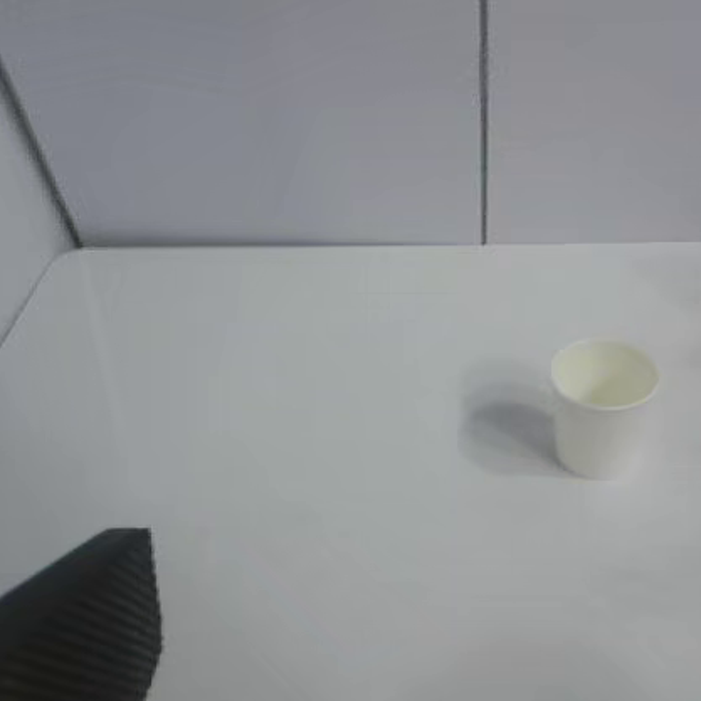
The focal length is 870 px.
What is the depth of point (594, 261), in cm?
84.3
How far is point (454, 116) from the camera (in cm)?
77.8
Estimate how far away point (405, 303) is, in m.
0.79
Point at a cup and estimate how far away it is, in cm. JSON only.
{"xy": [600, 379], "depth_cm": 62.8}
